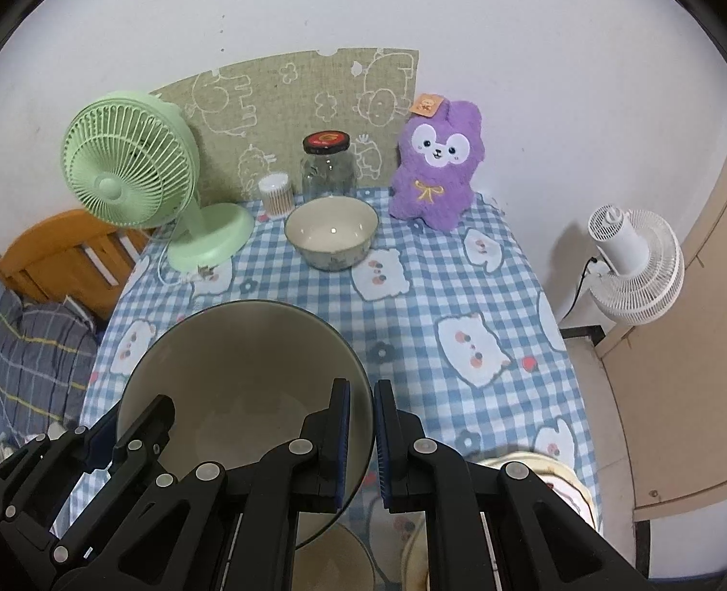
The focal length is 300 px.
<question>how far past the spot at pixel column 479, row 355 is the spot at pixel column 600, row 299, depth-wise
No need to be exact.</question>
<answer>around 19cm</answer>
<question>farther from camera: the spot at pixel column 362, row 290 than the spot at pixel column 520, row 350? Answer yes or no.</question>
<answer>yes</answer>
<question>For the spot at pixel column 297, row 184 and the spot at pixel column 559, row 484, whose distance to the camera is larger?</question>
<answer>the spot at pixel column 297, row 184</answer>
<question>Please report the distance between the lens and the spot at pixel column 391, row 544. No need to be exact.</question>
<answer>around 21cm</answer>
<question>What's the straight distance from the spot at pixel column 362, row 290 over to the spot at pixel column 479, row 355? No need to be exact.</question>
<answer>around 18cm</answer>
